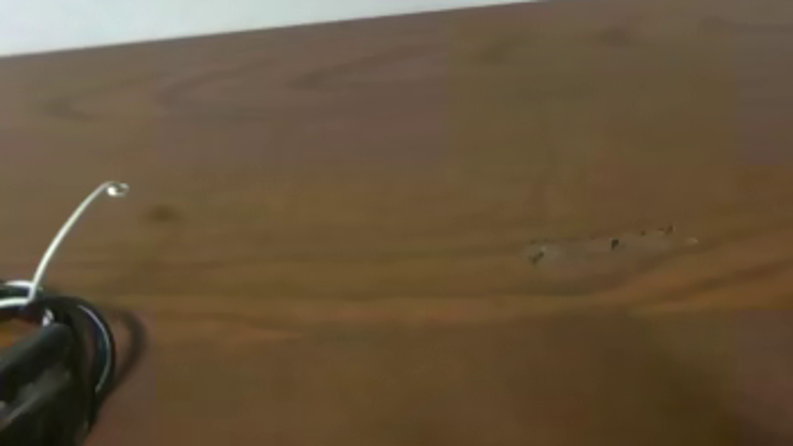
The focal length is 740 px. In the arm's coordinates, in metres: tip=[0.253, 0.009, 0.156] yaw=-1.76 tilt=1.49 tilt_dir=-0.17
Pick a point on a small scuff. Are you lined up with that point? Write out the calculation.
Small scuff: at (603, 250)
Going straight down, the gripper lands: below the image
Error right in the image ≈ 0.054 m
Error up in the image ≈ 0.213 m
Image right, in the arm's axes = (cos(yaw), sin(yaw)) = (cos(-1.76), sin(-1.76)) = (-0.188, -0.982)
Image up, in the arm's axes = (-sin(yaw), cos(yaw)) = (0.982, -0.188)
Move = error right × image right + error up × image up = 0.054 × (-0.188, -0.982) + 0.213 × (0.982, -0.188) = (0.199, -0.093) m
New position = tip + move = (0.253, 0.009) + (0.199, -0.093) = (0.452, -0.084) m
Length of the move = √(0.199² + (-0.093)²) = 0.220 m
Lined up (within 0.02 m)? 0.220 ≥ 0.02, so no
